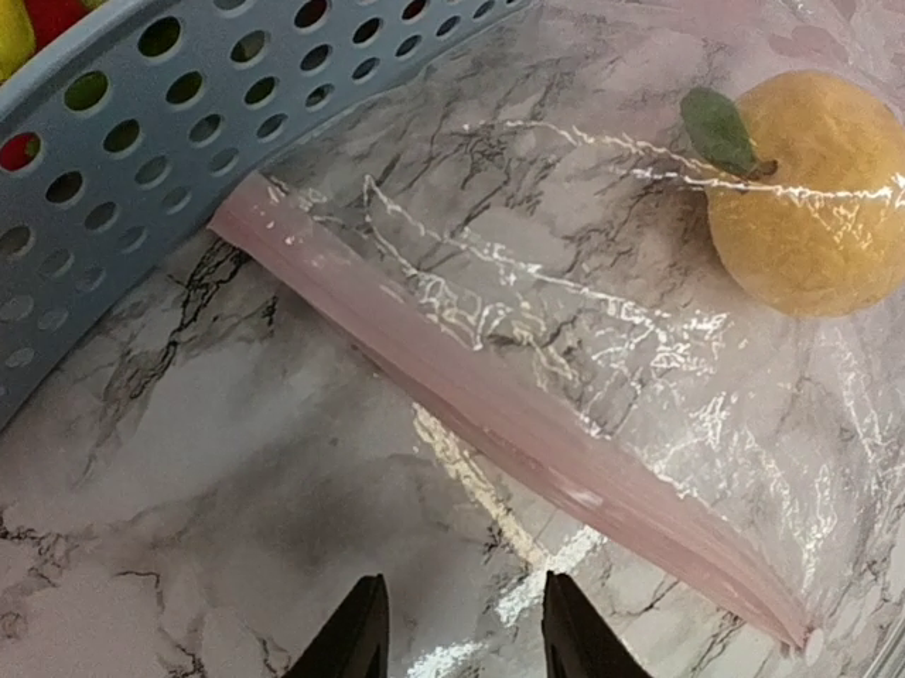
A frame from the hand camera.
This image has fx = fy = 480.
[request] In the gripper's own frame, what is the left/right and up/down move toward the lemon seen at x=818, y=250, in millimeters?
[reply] 91 mm to the right; 70 mm up.
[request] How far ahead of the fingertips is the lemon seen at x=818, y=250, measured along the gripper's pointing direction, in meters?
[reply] Around 0.037 m.
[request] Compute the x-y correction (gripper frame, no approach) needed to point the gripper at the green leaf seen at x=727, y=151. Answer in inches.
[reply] 2.9 in to the right; 3.6 in up.
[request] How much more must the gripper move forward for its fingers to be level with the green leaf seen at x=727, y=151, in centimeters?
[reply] Around 6.3 cm.
